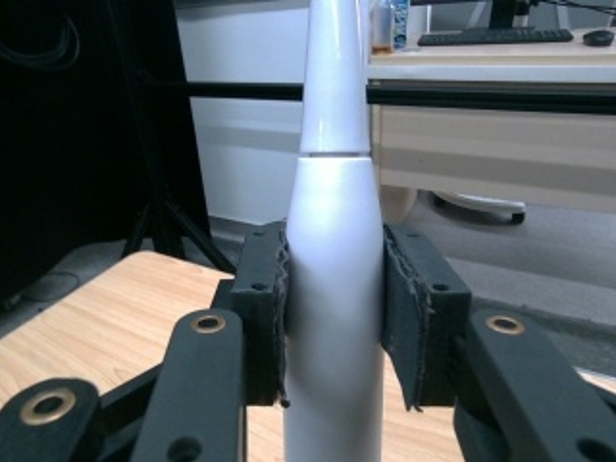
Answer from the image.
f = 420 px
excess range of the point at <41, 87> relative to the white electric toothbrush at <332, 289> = 1.11 m.
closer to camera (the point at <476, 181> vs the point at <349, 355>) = The point at <349, 355>.
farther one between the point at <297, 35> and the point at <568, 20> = The point at <568, 20>.
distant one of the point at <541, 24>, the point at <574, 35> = The point at <541, 24>.
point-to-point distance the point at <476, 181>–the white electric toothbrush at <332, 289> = 1.30 m.
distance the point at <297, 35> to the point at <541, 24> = 0.97 m.
